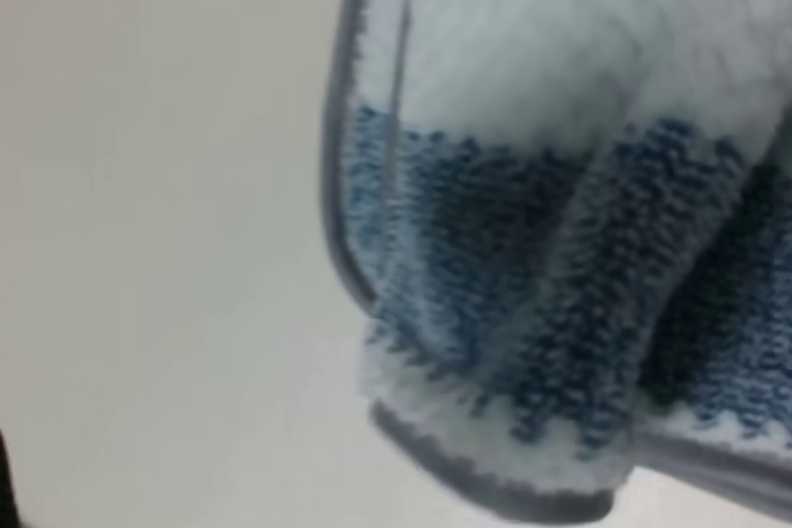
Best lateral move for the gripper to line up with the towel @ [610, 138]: right.
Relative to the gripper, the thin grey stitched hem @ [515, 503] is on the right.
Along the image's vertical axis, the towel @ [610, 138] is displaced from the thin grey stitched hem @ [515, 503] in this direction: up.
